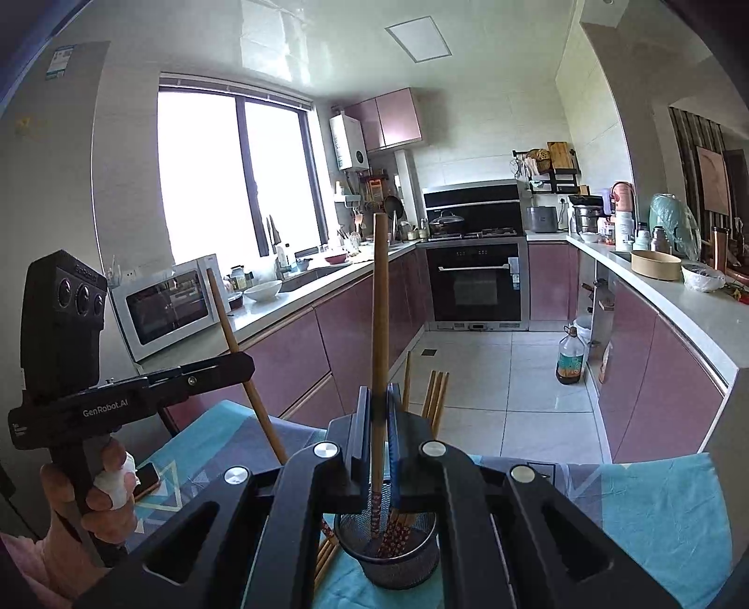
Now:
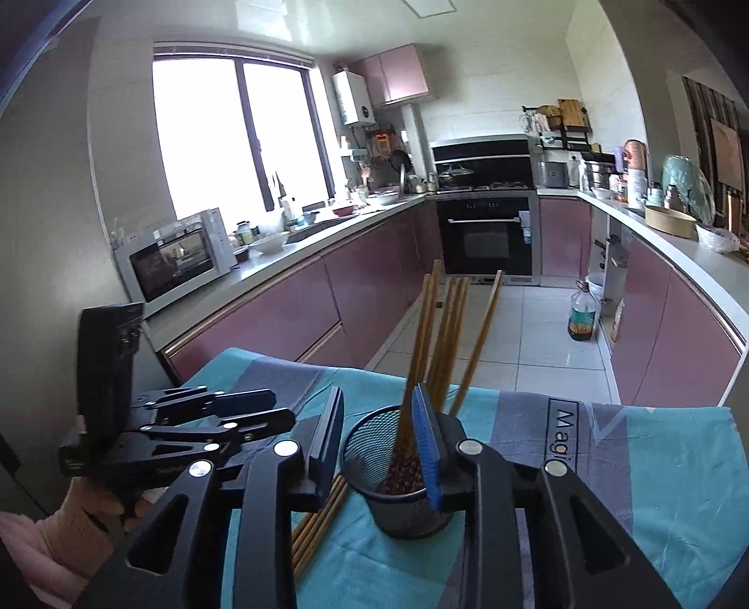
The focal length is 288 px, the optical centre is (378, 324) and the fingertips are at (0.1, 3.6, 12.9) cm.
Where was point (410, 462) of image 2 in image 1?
[395, 526]
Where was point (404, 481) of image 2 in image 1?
[389, 542]
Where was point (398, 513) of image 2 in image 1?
[386, 571]
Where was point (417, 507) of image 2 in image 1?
[403, 565]
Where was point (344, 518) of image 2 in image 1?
[337, 571]
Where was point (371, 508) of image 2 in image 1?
[362, 564]
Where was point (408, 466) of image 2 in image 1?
[393, 530]
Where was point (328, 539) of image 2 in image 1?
[323, 587]
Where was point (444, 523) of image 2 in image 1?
[428, 576]
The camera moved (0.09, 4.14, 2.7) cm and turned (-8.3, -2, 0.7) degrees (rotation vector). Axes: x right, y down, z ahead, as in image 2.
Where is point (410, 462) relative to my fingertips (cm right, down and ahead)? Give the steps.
Match in image 1: (395, 526)
Lens distortion: too large to triangulate
Estimated depth ≈ 21.3 cm
Right of the camera ≈ 2.6 cm
Down from the camera ≈ 11.1 cm
From the fingertips = (right, down, depth) - fingertips = (2.6, 11.1, 21.3) - (0.1, 3.6, 12.9) = (2.5, 7.5, 8.4) cm
Between the fingers? no
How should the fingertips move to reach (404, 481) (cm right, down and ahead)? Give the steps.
Match in image 1: (389, 542)
Lens distortion: too large to triangulate
Estimated depth ≈ 20.8 cm
Right of the camera ≈ 2.1 cm
Down from the camera ≈ 12.7 cm
From the fingertips = (right, down, depth) - fingertips = (2.1, 12.7, 20.8) - (0.1, 3.6, 12.9) = (2.0, 9.1, 7.9) cm
Between the fingers? no
